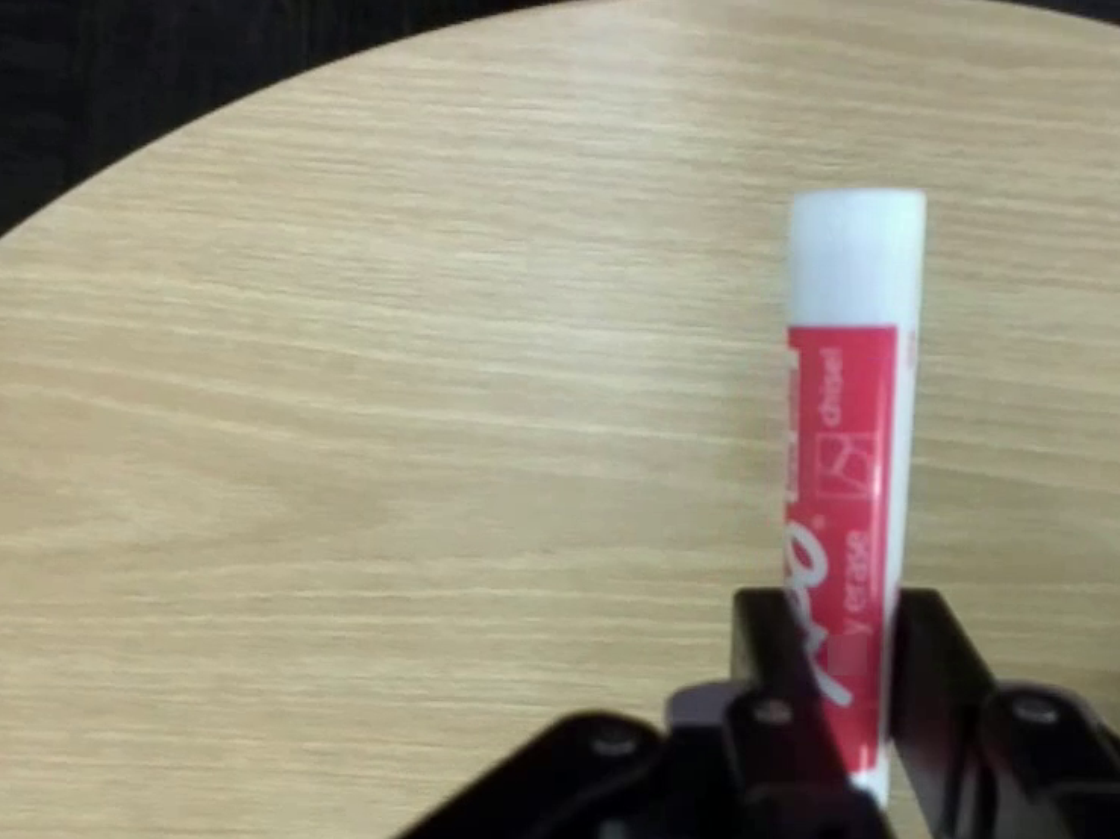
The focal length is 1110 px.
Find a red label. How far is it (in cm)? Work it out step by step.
Position in the image: (843, 382)
Opposite edges: (785, 547), (886, 549)
Size in pixels = sqrt((886 - 785)^2 + (549 - 547)^2) = 101 px
Physical size ≈ 1.4 cm
Depth = focal length * physical size / size in pixels = 1110 * 1.4 / 101 = 15.4 cm
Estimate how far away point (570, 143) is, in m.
0.370
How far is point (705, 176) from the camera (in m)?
0.371
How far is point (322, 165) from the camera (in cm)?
37.0
